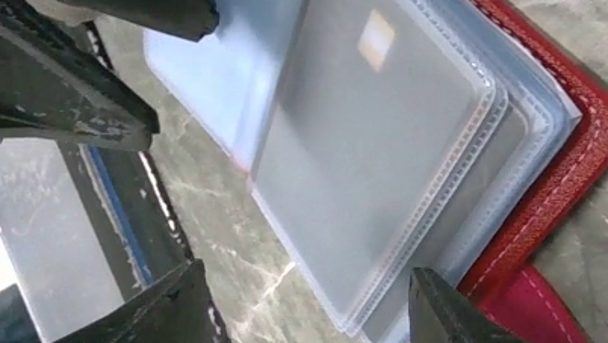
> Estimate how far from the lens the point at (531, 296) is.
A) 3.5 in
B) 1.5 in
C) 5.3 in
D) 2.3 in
C
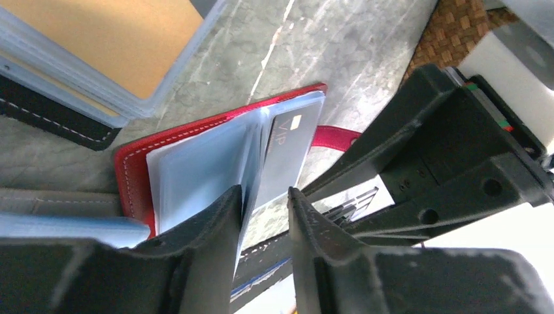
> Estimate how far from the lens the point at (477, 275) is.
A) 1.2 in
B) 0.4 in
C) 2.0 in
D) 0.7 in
A
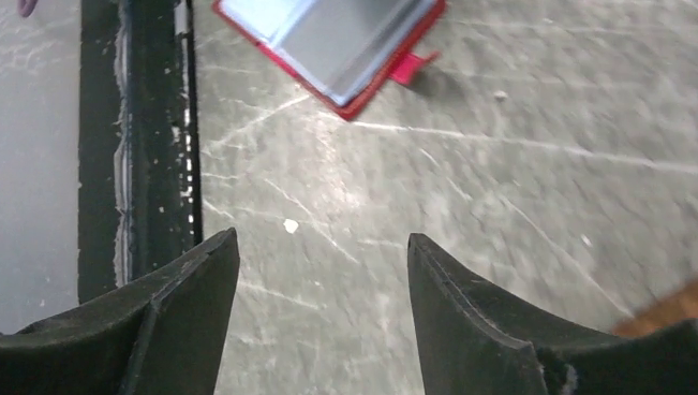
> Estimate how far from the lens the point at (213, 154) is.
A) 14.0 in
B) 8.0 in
A
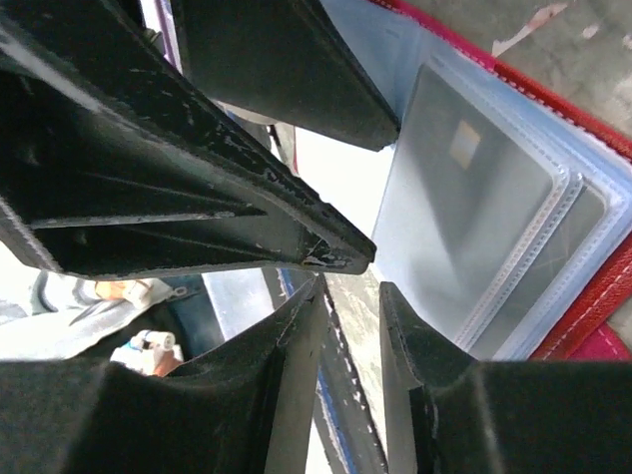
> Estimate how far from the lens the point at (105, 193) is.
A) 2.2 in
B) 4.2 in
B
